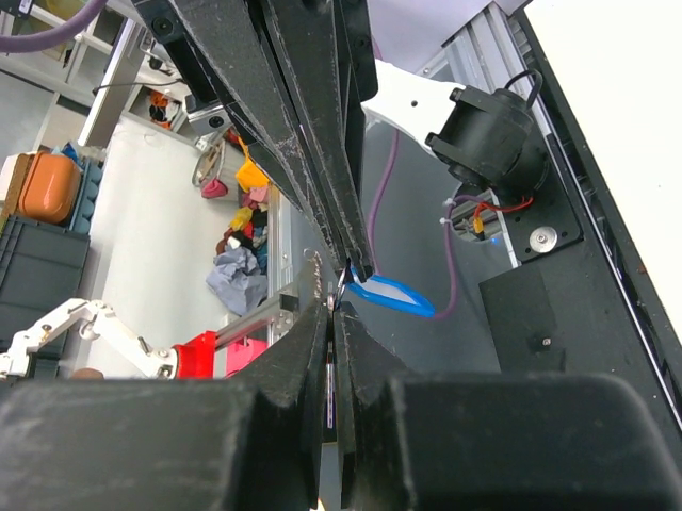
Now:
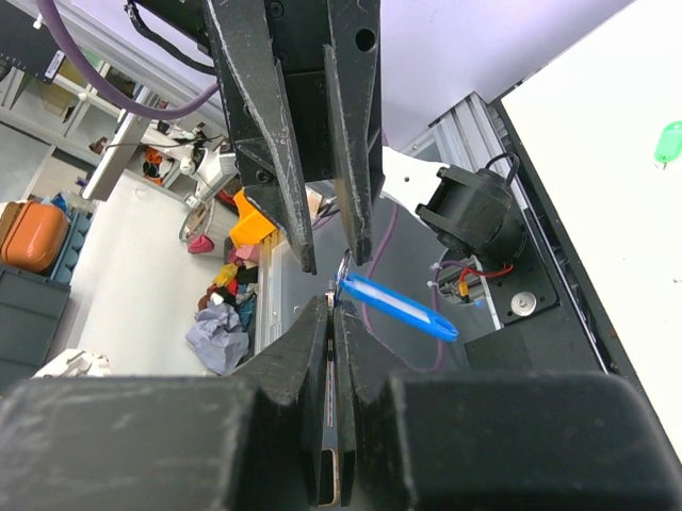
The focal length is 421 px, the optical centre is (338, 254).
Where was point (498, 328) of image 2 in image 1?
[515, 266]
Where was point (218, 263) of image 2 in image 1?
[233, 207]
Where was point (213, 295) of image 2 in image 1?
[230, 239]
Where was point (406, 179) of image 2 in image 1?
[414, 103]
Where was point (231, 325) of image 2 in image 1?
[250, 268]
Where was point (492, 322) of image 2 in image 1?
[509, 259]
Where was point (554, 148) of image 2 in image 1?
[584, 62]
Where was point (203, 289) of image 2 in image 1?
[219, 233]
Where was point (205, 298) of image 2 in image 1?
[222, 242]
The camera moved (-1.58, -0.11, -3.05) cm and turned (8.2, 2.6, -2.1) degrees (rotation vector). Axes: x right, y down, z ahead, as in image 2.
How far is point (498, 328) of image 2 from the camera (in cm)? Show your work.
In image 1: (515, 266)
Lens distortion: small
Without the rotation = (515, 266) rotated by (-8.2, -2.6, 2.1) degrees = (494, 332)
Shift in x = 494 - 498 = -4 px, too small to triangulate
Depth by eye ≈ 49.9 cm
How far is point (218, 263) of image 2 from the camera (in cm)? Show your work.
In image 1: (233, 207)
Lens distortion: small
Without the rotation = (233, 207) rotated by (-8.2, -2.6, 2.1) degrees = (214, 263)
Shift in x = 214 - 218 = -4 px, too small to triangulate
Depth by eye ≈ 279.8 cm
